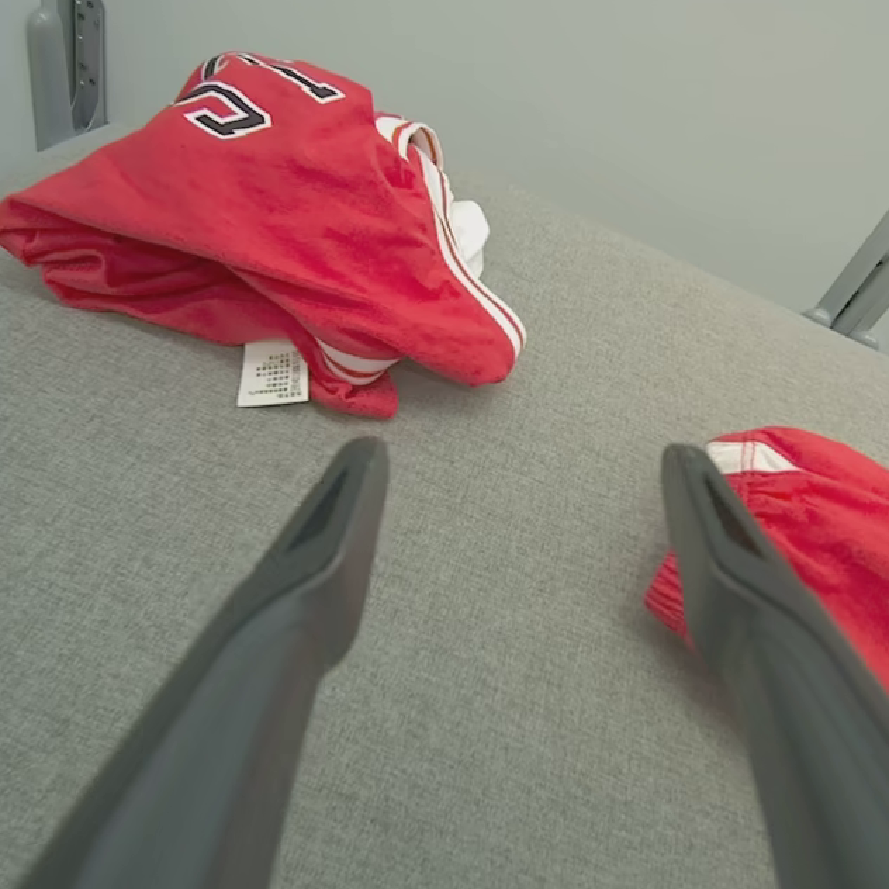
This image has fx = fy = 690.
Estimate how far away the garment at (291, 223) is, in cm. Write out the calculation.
True size: about 16.3 cm
Opposite edges: (100, 149), (508, 308)
Apparent size = sqrt((508 - 100)^2 + (308 - 149)^2) = 438 px
Depth = focal length * true size / apparent size = 690 * 16.3 / 438 = 25.7 cm
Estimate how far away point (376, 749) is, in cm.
19.5
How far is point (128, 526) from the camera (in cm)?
21.1
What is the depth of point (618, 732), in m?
0.218
